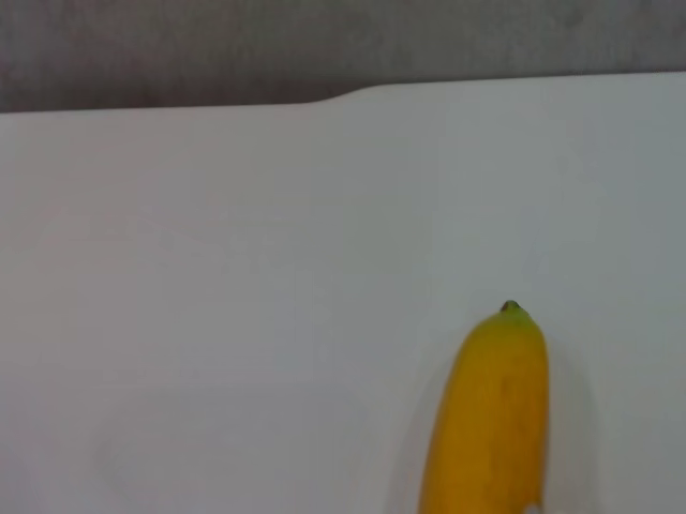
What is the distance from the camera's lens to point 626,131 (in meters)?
0.391

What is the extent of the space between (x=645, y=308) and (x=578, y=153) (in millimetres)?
110

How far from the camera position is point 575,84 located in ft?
1.349

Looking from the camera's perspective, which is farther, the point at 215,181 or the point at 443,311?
the point at 215,181

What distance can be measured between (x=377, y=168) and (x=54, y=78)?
25.8cm

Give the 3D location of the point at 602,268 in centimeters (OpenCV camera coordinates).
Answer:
(13.0, 0.5, 33.5)

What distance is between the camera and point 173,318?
1.108ft

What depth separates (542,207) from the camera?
36.5cm

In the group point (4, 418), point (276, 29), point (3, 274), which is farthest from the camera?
point (276, 29)

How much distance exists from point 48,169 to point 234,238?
5.44 inches

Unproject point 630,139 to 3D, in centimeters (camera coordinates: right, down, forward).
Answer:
(16.6, -7.0, 38.8)

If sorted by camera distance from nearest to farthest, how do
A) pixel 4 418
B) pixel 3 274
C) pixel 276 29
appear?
pixel 4 418
pixel 3 274
pixel 276 29

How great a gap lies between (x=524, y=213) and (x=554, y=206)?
0.018m

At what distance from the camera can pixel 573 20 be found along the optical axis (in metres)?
0.405

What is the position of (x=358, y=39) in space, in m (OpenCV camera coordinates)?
(0.005, -0.145, 0.429)

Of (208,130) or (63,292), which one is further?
(208,130)

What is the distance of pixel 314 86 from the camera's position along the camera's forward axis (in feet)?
1.486

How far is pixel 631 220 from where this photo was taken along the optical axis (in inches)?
13.91

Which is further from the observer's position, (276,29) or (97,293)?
(276,29)

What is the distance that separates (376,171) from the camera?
15.30 inches

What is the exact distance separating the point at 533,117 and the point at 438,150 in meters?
0.063

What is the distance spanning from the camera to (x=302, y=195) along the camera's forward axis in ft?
1.253

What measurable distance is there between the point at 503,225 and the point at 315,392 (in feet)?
0.459
